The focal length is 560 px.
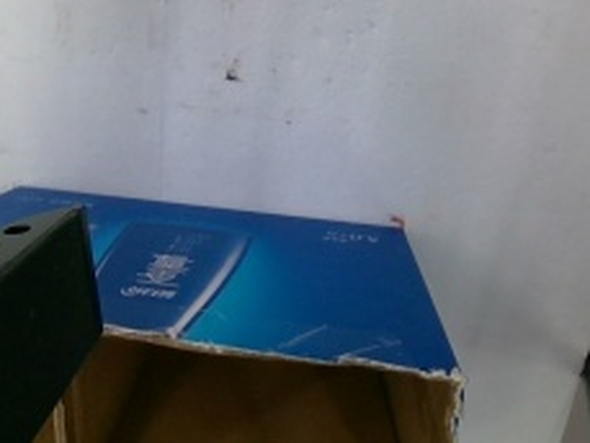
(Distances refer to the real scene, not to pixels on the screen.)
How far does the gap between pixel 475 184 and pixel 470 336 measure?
10.6 centimetres

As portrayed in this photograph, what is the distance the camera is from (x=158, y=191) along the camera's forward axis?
13.95 inches

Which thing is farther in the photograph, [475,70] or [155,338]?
[475,70]

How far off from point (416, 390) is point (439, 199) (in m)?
0.130

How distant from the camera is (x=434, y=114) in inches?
13.10

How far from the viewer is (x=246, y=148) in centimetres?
34.3

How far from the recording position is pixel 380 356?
0.203 m

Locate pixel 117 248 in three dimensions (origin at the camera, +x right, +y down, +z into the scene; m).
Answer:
(-0.086, 0.013, 0.273)

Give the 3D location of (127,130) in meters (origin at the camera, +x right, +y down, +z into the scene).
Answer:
(-0.102, -0.056, 0.343)

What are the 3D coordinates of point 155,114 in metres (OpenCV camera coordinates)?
(-0.084, -0.064, 0.339)

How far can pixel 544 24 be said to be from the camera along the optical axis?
12.39 inches

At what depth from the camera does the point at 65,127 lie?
0.344 m

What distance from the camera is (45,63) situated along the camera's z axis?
0.333 m

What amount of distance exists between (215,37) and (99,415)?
0.694 feet

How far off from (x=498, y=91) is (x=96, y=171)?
24.9 cm

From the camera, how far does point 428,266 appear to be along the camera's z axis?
14.28 inches

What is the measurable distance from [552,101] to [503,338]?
160 mm

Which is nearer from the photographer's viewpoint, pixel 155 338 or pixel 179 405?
pixel 155 338

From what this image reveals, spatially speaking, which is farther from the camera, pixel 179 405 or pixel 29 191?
pixel 29 191

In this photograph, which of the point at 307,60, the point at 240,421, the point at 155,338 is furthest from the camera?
the point at 307,60

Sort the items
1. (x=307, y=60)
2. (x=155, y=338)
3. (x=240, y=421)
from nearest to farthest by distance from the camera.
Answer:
(x=155, y=338) → (x=240, y=421) → (x=307, y=60)

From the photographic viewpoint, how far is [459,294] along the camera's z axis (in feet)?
1.207

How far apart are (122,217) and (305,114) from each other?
122 millimetres
